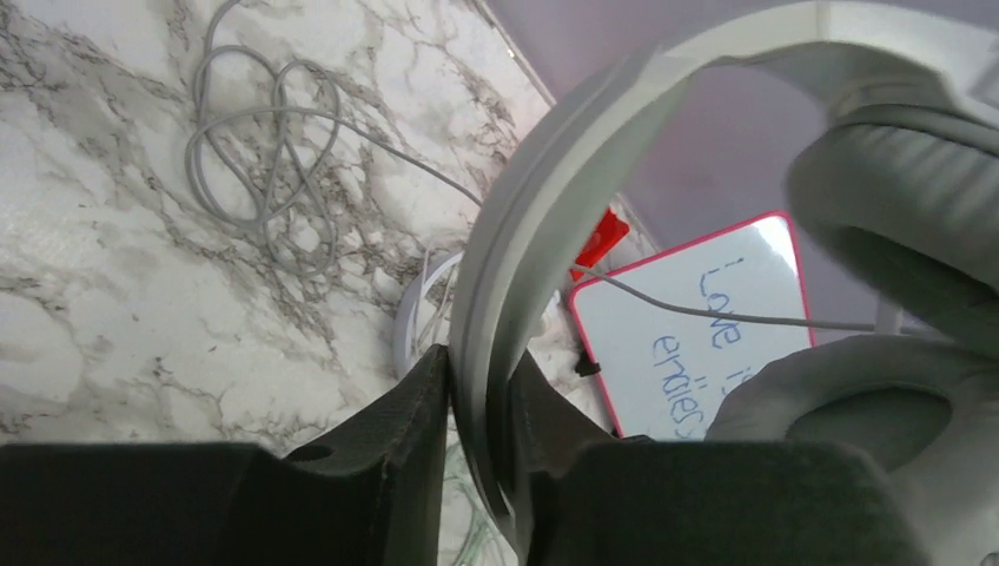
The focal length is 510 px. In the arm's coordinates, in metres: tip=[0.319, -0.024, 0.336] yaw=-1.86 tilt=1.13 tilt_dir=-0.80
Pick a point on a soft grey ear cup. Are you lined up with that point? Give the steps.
Soft grey ear cup: pixel (893, 182)
Spot straight below the gripper: (170, 327)
Gap right in the image ≈ 0.038 m
Gap up in the image ≈ 0.041 m
Image right, in the arm's axes = (cos(yaw), sin(yaw)) = (cos(-1.86), sin(-1.86)) = (-0.285, -0.958)
Image up, in the arm's axes = (-sin(yaw), cos(yaw)) = (0.958, -0.285)
Move = gap right × image right + gap up × image up = 0.038 × (-0.285, -0.958) + 0.041 × (0.958, -0.285) = (0.028, -0.048) m
New position = tip + move = (0.319, -0.024) + (0.028, -0.048) = (0.347, -0.072) m
Distance to move = √(0.028² + (-0.048)²) = 0.056 m
Lined up (within 0.02 m)? 0.056 ≥ 0.02, so no
